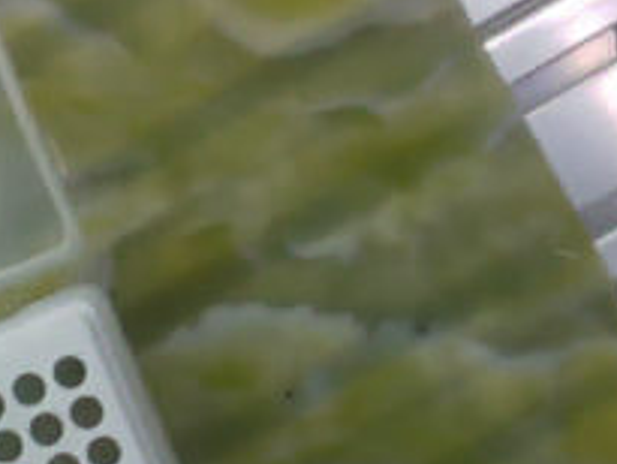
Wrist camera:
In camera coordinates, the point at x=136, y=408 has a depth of 32.0 cm.
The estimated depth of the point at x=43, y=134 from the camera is 36.5 cm.
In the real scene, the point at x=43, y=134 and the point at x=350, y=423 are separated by 11.6 cm, point to point.
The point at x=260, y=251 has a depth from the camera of 37.2 cm.
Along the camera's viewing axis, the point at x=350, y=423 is 37.7 cm out.
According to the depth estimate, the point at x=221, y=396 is 37.3 cm from the camera.
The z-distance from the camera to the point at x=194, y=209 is 37.0 cm.
